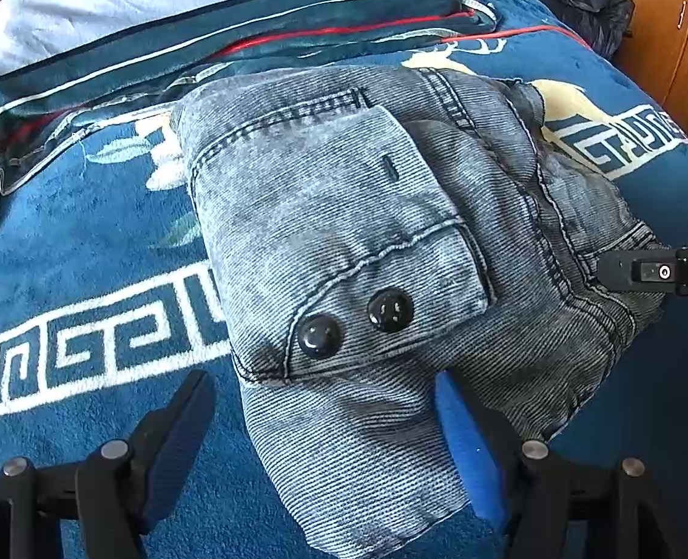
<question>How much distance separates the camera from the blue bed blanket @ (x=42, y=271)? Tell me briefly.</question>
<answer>The camera sees the blue bed blanket @ (x=42, y=271) at a depth of 0.200 metres.</answer>
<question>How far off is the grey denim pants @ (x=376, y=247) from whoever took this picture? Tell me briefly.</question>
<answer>The estimated depth of the grey denim pants @ (x=376, y=247) from the camera is 0.124 metres.</answer>
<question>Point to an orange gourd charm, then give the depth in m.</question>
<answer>I can't see the orange gourd charm here.</answer>
